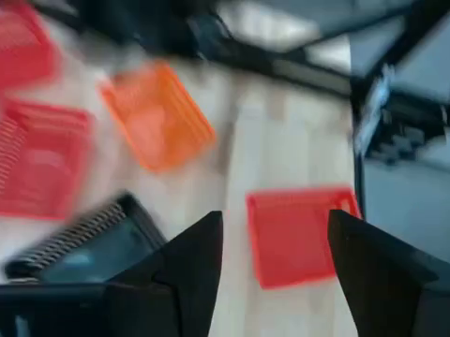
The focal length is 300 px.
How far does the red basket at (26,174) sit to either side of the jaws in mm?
316 to the left
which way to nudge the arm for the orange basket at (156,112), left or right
left
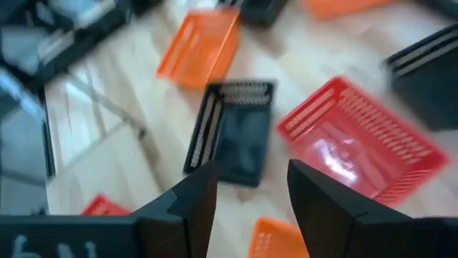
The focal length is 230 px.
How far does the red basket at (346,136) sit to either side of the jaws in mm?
149 to the right
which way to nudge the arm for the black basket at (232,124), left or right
left
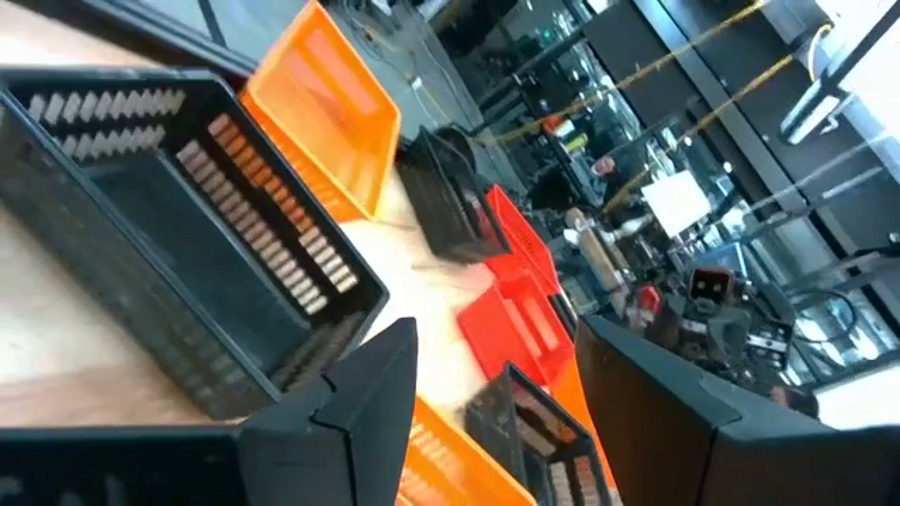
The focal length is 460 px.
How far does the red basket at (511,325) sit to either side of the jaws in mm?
42 to the right
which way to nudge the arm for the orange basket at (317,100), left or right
left
